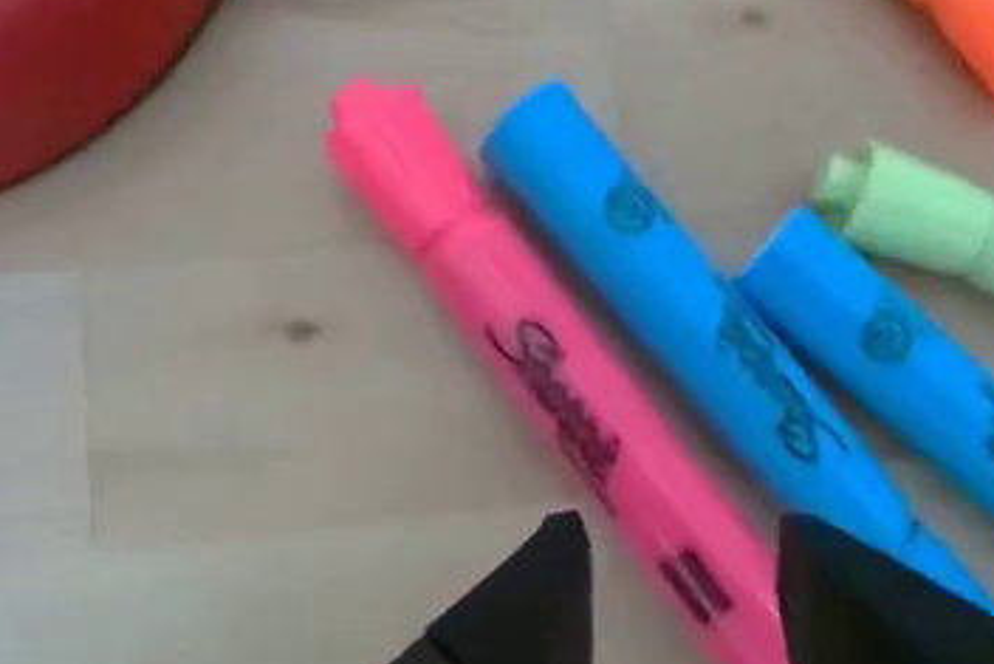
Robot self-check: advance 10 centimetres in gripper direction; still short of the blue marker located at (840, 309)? No.
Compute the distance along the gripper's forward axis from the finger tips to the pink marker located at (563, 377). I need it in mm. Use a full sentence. For the fingertips to be even with the pink marker located at (563, 377), the arm must advance 42 millimetres.
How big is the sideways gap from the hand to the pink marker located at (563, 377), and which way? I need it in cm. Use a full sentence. I need to move sideways to line up with the pink marker located at (563, 377), and the move is 1.5 centimetres left.
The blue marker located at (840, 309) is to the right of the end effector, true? Yes.
